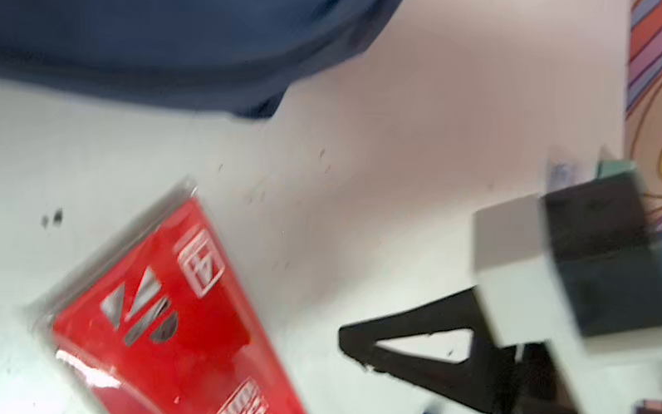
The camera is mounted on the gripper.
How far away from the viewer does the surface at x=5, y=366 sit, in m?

Around 0.19 meters.

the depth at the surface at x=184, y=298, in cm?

Roughly 23 centimeters.

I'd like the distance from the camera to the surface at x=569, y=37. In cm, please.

Its depth is about 55 centimeters.

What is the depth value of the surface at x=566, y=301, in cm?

Its depth is about 16 centimeters.

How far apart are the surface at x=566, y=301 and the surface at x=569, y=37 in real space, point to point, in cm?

Approximately 45 centimeters.

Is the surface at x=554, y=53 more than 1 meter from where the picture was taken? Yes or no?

No.

